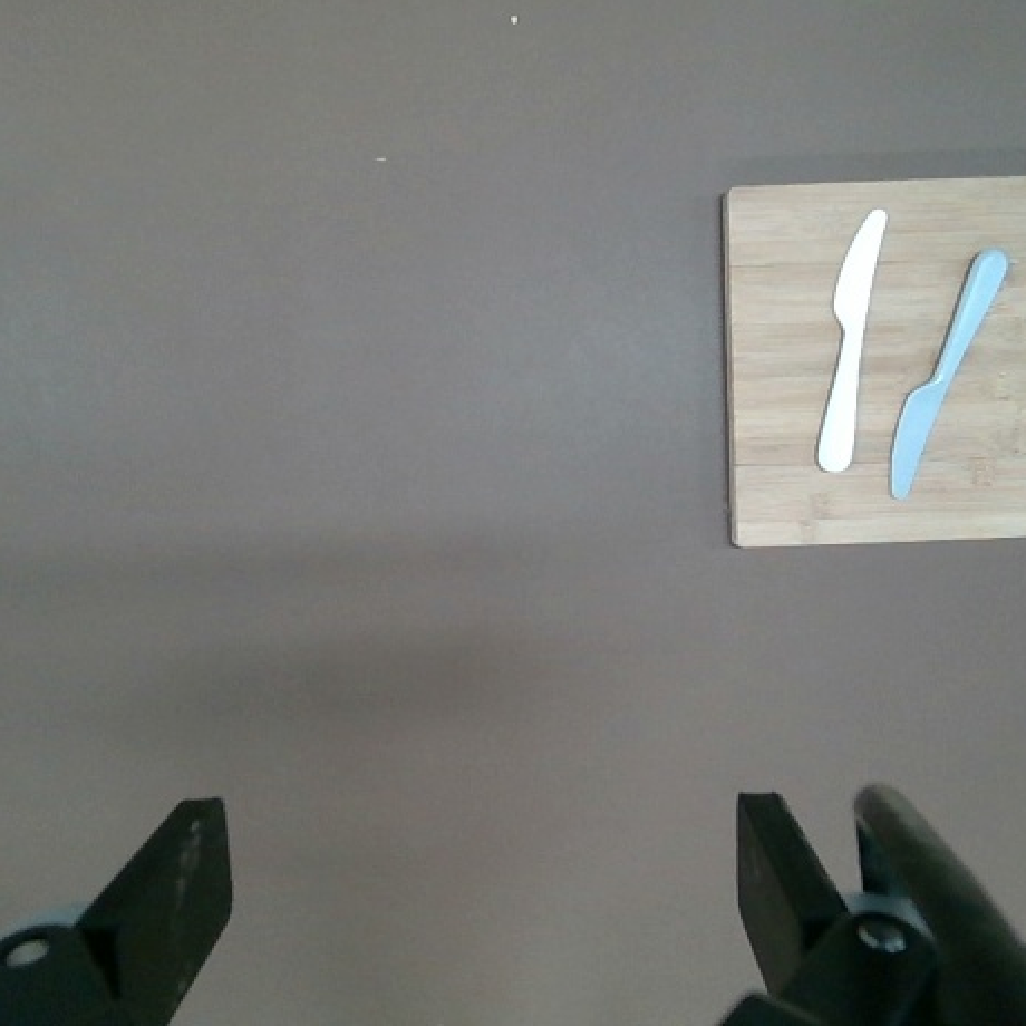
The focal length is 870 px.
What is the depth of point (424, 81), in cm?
57.0
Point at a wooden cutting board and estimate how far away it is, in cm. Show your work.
Position in the image: (1015, 462)
Edge pixels: (973, 180), (985, 537)
Apparent span = √((985 − 973)² + (537 − 180)²) = 357 px
True span ≈ 23.7 cm
Distance from the camera = focal length × true span / apparent span = 870 × 23.7 / 357 = 57.8 cm
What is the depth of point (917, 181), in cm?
56.3
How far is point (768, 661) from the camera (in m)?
0.597
